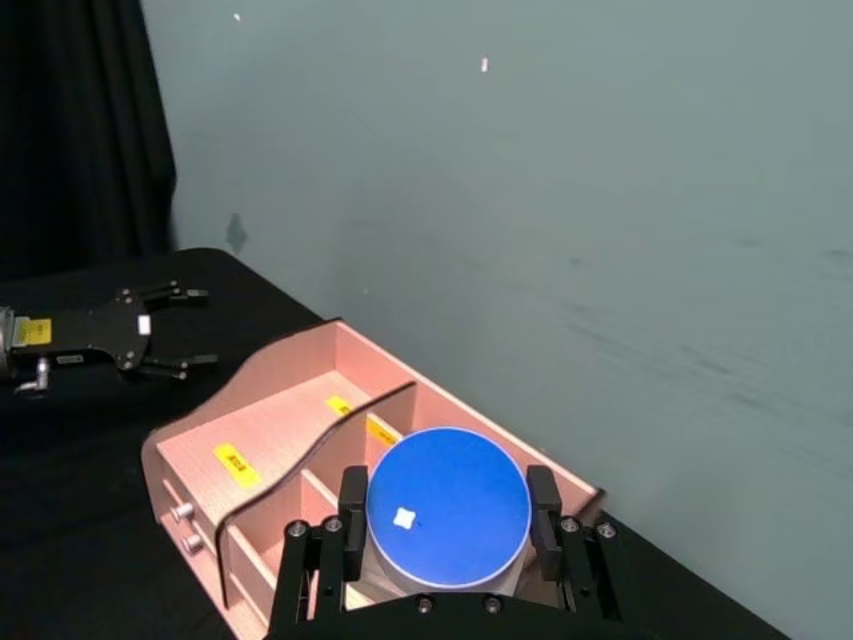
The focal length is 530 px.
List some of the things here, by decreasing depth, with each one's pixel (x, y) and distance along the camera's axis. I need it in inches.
black curtain: [87, 164]; 36.2 in
pink wooden desk organizer: [272, 448]; 16.2 in

